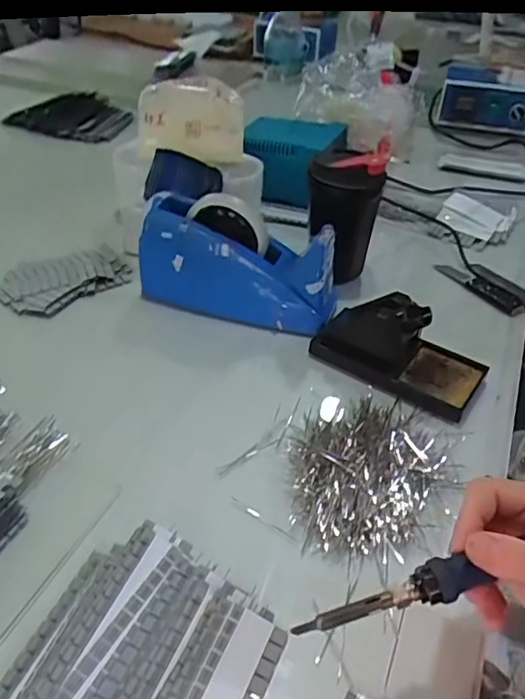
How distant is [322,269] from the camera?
56.7 centimetres

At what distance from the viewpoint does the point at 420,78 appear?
0.916 metres

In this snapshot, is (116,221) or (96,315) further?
(116,221)

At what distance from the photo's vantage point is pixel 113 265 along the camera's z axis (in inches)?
26.62

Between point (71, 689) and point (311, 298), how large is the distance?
39.4 centimetres

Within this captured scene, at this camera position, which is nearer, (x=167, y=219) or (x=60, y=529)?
(x=60, y=529)

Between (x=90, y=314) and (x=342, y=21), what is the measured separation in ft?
2.723

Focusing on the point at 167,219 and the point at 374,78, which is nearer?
the point at 167,219

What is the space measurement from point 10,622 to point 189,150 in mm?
540

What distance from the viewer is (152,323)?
1.941 feet

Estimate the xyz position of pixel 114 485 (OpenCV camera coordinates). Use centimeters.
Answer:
(-11.5, 10.6, 44.5)

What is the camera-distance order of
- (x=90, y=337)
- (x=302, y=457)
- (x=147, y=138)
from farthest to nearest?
(x=147, y=138) → (x=90, y=337) → (x=302, y=457)

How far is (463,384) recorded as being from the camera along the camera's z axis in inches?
21.54

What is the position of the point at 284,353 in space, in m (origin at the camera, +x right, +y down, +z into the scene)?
(0.022, 0.004, 0.583)

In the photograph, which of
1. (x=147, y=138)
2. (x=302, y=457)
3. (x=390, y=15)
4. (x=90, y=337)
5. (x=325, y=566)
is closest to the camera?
(x=325, y=566)

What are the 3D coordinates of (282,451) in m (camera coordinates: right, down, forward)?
(0.017, 0.086, 0.480)

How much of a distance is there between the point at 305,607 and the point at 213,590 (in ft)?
0.207

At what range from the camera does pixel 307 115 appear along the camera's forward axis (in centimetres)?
83.3

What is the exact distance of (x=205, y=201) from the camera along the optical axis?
1.878 ft

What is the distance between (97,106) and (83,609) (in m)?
0.844

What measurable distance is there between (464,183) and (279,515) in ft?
2.214

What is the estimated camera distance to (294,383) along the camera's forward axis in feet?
1.796

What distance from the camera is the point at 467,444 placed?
50.1 cm
